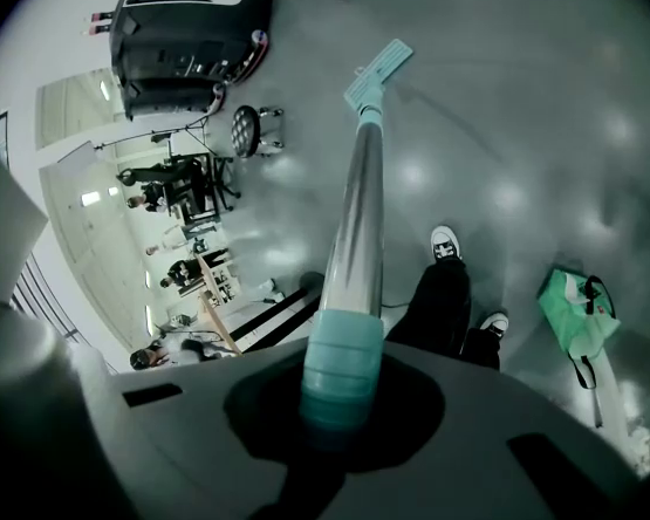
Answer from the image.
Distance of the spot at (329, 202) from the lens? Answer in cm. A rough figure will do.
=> 99 cm
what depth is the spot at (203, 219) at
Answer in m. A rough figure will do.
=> 2.47 m
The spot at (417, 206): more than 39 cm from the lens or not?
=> Yes
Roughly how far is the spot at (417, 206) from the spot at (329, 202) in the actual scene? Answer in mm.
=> 501 mm
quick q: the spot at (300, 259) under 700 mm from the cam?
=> No
